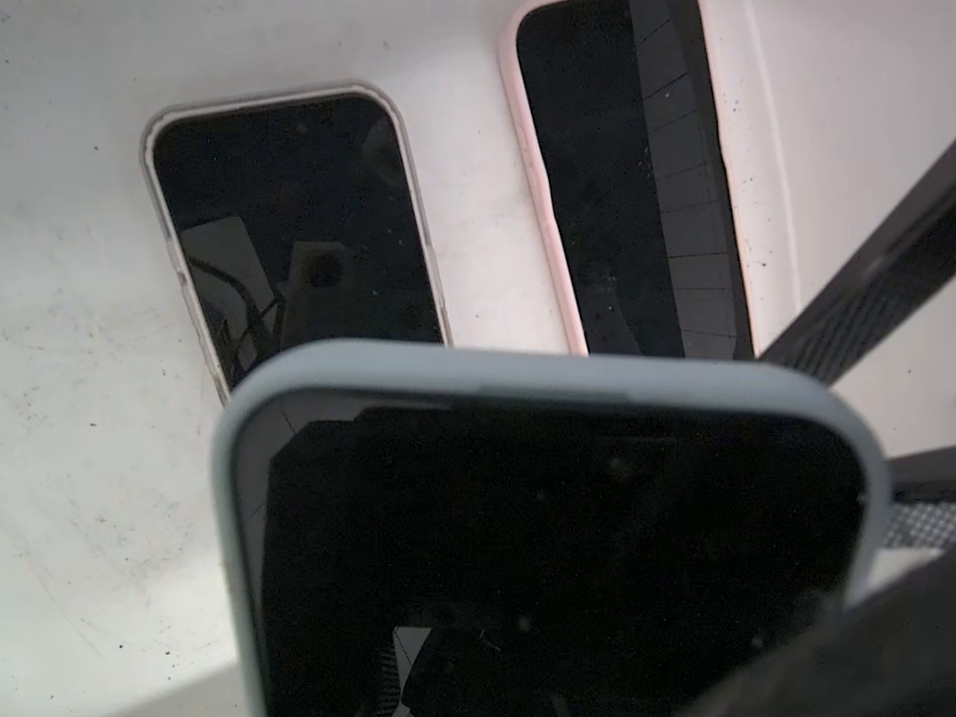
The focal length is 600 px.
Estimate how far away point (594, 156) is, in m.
0.21
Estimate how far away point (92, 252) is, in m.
0.17
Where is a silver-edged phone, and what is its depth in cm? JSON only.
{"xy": [293, 226], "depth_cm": 18.4}
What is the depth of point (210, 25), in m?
0.17
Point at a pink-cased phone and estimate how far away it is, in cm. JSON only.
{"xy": [632, 171], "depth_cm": 21.1}
